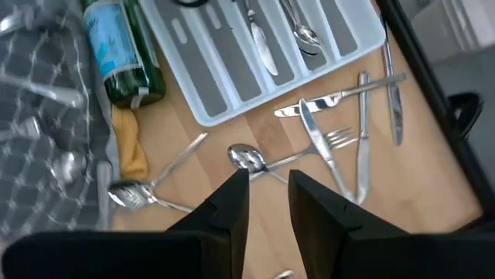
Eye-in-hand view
Were the knife blade at pixel (363, 147) dragged directly toward the gripper, would it drift left or right in this view?
(a) right
(b) left
(b) left
If my eyes are on the knife blade at pixel (363, 147) and I'm where the camera is, should I glance right or left to spot the spoon at pixel (244, 155)?
(a) right
(b) left
(b) left
